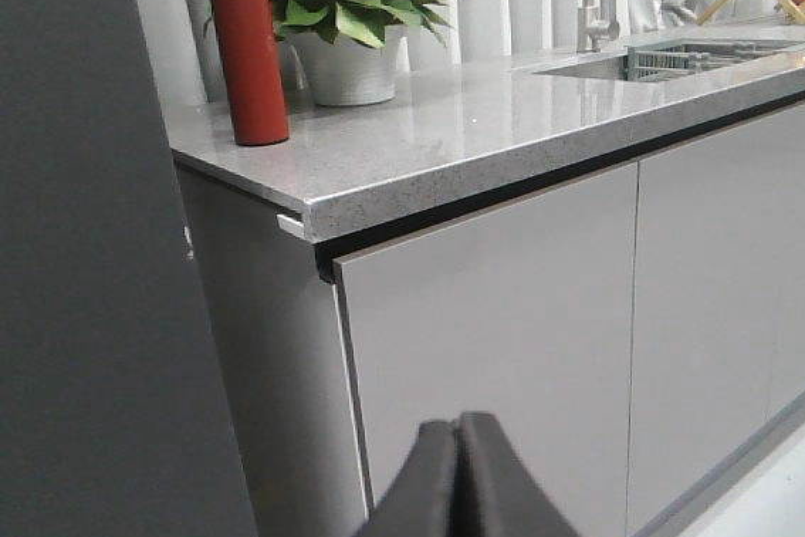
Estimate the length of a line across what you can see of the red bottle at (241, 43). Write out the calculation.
True span ≈ 6.1 cm
Edge pixels: (220, 47), (273, 38)
Span in pixels = √((273 − 220)² + (47 − 38)²) = 54 px
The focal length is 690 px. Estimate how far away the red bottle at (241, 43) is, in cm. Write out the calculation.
Distance = focal length × true span / span in pixels = 690 × 6.1 / 54 = 77.9 cm
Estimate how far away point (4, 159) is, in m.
0.47
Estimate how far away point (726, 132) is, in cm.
107.3
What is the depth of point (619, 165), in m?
0.93
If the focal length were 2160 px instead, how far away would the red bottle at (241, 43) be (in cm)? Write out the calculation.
Distance = focal length × true span / span in pixels = 2160 × 6.1 / 54 = 244.0 cm
